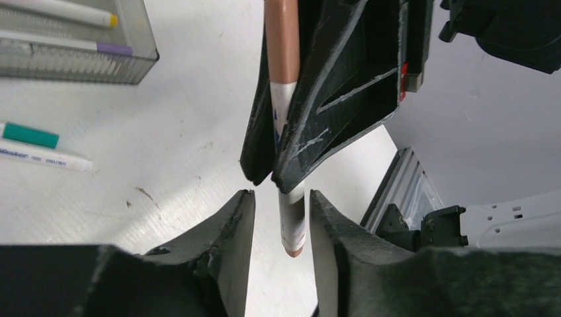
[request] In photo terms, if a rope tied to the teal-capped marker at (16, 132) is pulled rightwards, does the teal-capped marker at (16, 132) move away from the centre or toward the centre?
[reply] toward the centre
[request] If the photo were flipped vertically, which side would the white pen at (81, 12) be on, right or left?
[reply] left
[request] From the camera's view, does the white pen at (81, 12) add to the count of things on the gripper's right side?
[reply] no
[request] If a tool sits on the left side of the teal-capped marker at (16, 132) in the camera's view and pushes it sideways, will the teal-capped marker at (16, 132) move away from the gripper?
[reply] no
